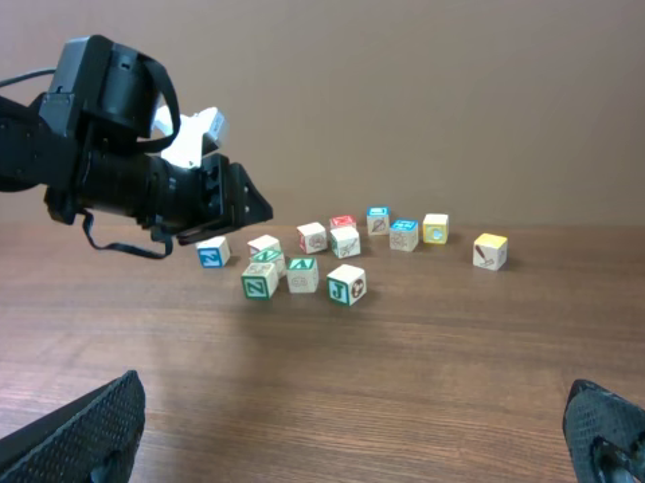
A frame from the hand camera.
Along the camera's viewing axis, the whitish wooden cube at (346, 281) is 17.9 inches out.
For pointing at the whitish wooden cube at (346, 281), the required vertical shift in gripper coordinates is down.
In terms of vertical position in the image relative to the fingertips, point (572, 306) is further up.
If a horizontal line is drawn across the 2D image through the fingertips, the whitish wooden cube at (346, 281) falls above it.
